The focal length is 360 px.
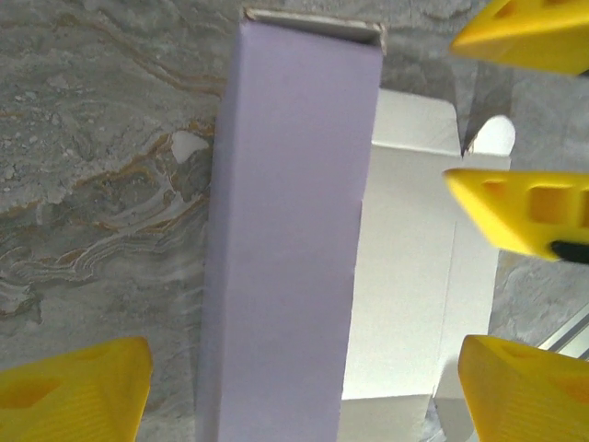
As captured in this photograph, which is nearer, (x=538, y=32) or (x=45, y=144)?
(x=538, y=32)

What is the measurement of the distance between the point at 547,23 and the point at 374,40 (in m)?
0.051

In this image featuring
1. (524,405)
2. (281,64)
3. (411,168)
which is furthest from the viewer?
(411,168)

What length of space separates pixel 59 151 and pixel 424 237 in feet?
0.805

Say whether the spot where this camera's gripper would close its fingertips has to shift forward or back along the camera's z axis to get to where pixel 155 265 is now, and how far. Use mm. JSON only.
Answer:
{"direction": "forward", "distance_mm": 131}

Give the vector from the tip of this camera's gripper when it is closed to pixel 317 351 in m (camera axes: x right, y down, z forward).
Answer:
(0.004, 0.002, 0.010)

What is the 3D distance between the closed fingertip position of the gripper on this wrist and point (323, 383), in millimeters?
18

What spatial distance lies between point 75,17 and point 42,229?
121 millimetres

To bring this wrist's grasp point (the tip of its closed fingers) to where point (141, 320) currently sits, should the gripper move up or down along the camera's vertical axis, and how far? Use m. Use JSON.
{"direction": "down", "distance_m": 0.027}

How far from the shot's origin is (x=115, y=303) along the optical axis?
220mm

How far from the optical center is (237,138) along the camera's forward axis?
0.298 feet

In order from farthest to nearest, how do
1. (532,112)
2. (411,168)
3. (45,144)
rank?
(532,112), (411,168), (45,144)

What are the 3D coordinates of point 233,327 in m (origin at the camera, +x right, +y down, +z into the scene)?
(-0.017, 0.028, 0.095)

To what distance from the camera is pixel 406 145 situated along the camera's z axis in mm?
259

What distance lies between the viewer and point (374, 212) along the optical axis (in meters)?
0.257

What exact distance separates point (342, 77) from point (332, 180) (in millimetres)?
27

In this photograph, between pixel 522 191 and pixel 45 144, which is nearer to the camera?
pixel 522 191

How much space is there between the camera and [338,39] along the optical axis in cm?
9.6

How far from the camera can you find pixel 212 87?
0.222 metres

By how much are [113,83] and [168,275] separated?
0.389 feet

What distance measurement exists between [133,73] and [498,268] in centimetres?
29.8

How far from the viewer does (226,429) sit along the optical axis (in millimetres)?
99

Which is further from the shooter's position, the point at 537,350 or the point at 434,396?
the point at 434,396

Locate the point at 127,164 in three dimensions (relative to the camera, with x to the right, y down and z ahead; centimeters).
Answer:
(-10.2, -3.4, 21.4)

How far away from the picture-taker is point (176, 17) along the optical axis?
0.213 meters

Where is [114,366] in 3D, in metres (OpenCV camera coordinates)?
(-0.040, 0.031, 0.077)

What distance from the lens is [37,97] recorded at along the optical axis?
19.9 centimetres
